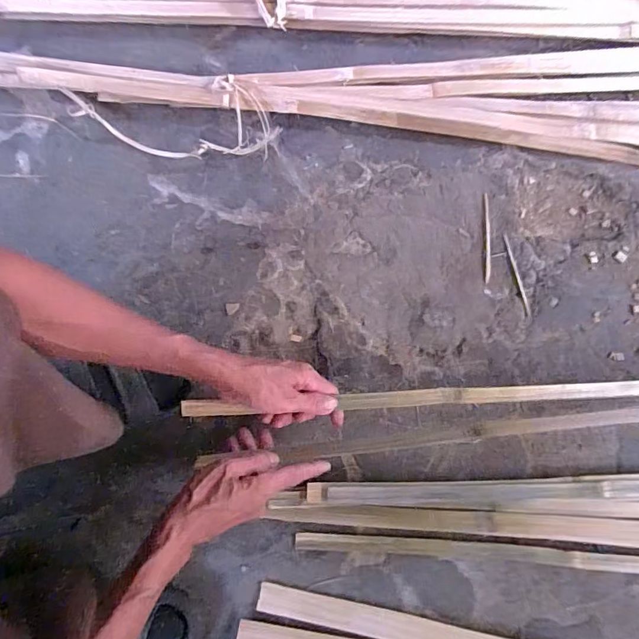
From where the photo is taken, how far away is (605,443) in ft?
1.808

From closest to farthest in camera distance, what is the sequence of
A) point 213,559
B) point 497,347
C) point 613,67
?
1. point 213,559
2. point 497,347
3. point 613,67

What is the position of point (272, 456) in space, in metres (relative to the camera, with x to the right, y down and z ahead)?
(-0.050, 0.146, 0.489)

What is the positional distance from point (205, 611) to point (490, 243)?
1.833ft

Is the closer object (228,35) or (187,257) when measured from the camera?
(187,257)

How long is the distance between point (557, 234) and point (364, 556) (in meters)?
0.482

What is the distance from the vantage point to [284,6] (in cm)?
64.5

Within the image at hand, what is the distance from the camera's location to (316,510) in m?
0.521

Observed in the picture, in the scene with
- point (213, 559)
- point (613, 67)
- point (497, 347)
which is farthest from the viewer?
point (613, 67)

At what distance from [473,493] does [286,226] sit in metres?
0.398

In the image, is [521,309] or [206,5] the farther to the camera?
[206,5]

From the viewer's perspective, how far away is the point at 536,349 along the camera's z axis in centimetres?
57.4

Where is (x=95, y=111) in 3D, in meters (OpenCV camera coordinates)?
(-0.306, -0.285, 0.627)

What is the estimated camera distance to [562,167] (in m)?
0.635

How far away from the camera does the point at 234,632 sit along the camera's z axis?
0.497 m

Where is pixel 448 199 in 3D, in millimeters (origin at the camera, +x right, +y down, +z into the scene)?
(176, -164, 625)

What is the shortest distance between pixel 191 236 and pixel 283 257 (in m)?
0.126

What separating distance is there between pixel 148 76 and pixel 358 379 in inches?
19.67

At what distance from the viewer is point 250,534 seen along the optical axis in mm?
522

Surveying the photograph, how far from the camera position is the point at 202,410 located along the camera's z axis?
0.499 meters

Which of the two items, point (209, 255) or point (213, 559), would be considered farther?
point (209, 255)

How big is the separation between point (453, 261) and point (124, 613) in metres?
0.516

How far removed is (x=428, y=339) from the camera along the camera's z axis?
0.578 metres
